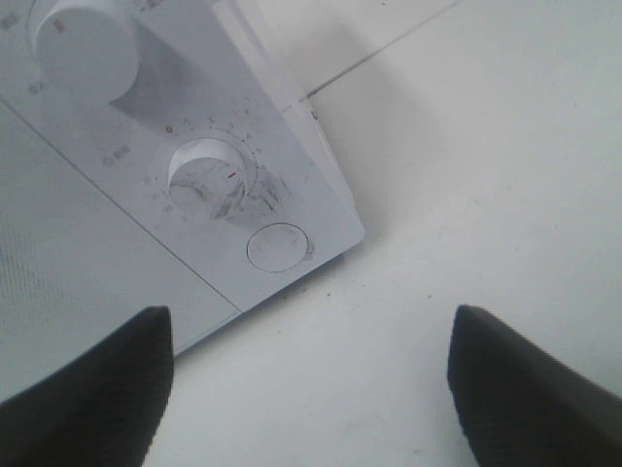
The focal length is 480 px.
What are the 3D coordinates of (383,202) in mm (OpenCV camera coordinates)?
(49, -8, 331)

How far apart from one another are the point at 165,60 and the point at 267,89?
0.159 ft

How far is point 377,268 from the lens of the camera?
0.958 feet

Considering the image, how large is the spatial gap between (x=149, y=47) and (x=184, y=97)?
25mm

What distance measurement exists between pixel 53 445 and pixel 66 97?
18.0 cm

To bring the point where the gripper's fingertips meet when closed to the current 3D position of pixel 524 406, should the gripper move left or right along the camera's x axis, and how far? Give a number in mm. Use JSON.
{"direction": "right", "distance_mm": 37}

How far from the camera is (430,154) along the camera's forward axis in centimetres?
34.1

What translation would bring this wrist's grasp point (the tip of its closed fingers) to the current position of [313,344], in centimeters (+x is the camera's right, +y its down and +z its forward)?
(0.1, 4.3, 15.8)

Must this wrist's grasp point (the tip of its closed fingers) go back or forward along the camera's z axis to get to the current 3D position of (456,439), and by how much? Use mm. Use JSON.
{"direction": "forward", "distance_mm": 82}

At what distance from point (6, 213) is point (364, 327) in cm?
19.0

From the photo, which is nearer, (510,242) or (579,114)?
(510,242)

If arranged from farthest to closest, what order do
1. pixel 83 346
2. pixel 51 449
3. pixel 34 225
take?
1. pixel 83 346
2. pixel 34 225
3. pixel 51 449

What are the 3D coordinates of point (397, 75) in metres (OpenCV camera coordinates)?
(0.079, -0.127, 0.445)

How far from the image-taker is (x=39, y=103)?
21.0 cm

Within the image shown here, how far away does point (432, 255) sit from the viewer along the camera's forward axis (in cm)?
27.6

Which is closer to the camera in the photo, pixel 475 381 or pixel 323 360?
pixel 475 381

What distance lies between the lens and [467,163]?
0.314 metres

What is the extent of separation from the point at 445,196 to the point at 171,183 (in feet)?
0.552

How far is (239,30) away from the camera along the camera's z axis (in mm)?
244

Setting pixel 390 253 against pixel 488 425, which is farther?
pixel 390 253

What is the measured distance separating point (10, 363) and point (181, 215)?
143 millimetres

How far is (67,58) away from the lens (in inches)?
7.35

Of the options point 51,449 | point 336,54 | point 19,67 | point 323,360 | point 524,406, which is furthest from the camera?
point 336,54

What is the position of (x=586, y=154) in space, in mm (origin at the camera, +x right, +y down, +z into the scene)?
(152, -33, 271)

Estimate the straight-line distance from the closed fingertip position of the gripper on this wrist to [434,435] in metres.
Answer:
0.120

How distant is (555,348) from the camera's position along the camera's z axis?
0.674 ft

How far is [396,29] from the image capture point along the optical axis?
512 mm
